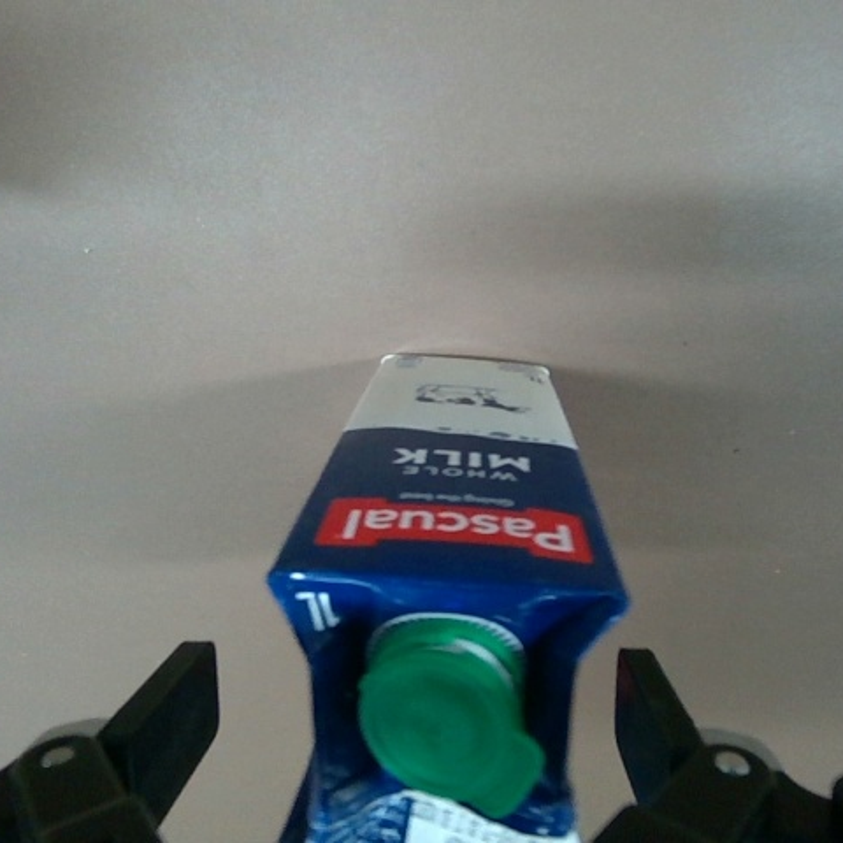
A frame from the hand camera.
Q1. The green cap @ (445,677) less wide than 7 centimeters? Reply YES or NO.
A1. YES.

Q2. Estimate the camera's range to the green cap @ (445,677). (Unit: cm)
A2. Relative to the camera, the green cap @ (445,677) sits at a depth of 11.5 centimeters.

